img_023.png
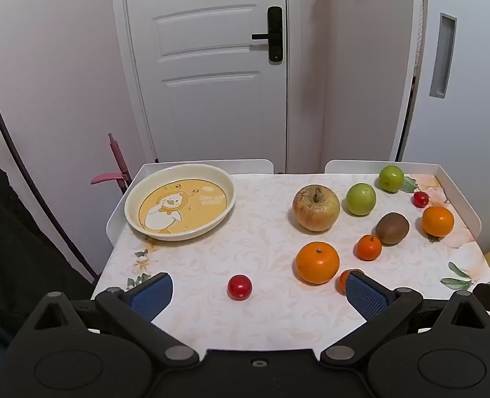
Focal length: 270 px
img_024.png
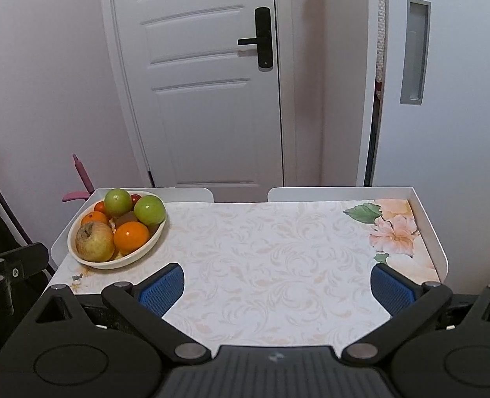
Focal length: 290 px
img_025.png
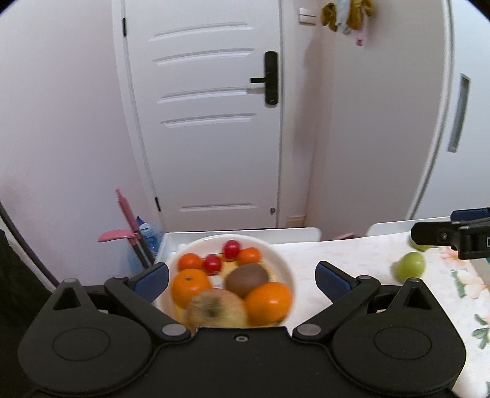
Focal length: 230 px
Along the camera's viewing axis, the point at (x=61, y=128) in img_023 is 0.837 m out.
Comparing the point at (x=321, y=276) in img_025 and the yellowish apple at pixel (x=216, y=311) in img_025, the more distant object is the yellowish apple at pixel (x=216, y=311) in img_025.
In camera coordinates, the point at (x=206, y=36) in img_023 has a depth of 1.130 m.
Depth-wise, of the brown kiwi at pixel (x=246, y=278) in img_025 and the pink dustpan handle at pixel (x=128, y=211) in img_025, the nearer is the brown kiwi.
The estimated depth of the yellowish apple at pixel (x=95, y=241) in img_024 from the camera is 0.424 m.
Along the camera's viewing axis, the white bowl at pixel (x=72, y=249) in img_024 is 0.455 m out.
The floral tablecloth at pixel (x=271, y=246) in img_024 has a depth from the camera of 0.463 m.
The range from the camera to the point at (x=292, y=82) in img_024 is 1.169 m.
